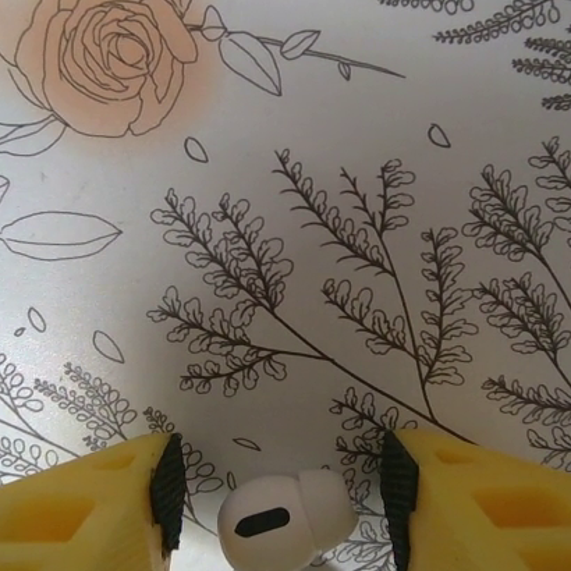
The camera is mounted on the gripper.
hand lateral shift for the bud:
Left by 0.1 cm.
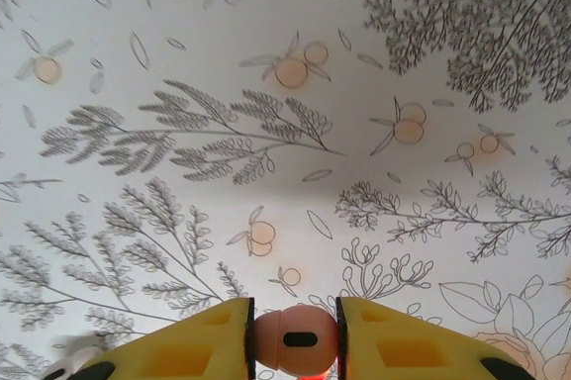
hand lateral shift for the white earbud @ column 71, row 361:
Left by 8.4 cm.
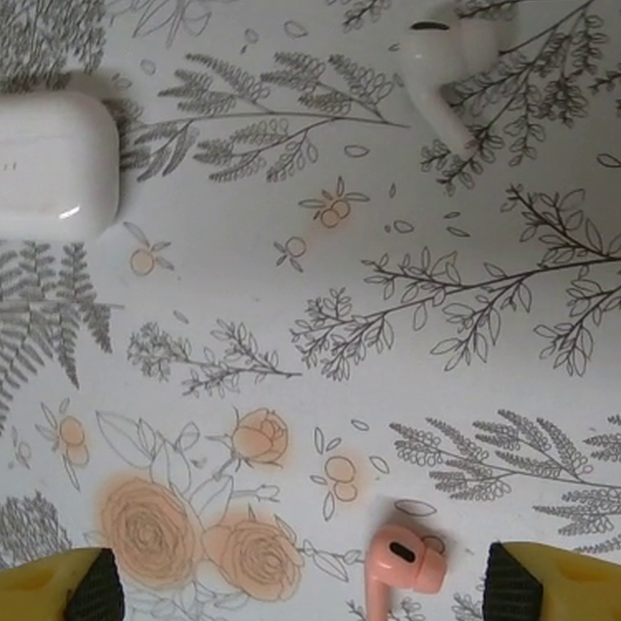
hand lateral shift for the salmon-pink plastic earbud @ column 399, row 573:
Right by 2.6 cm.
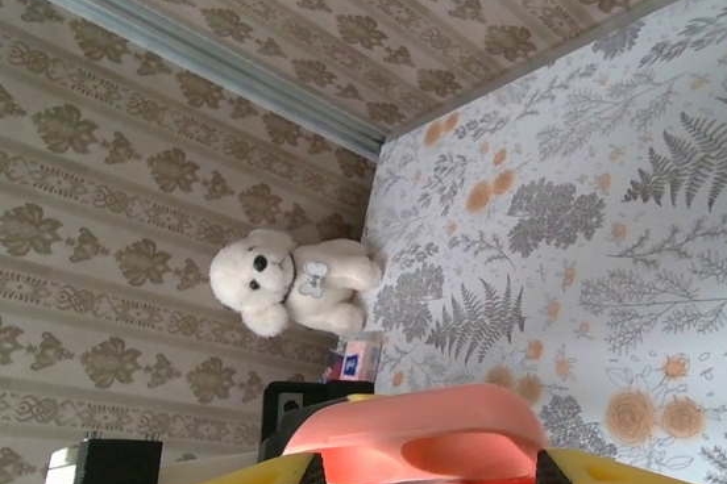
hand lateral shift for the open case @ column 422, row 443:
Left by 0.2 cm.
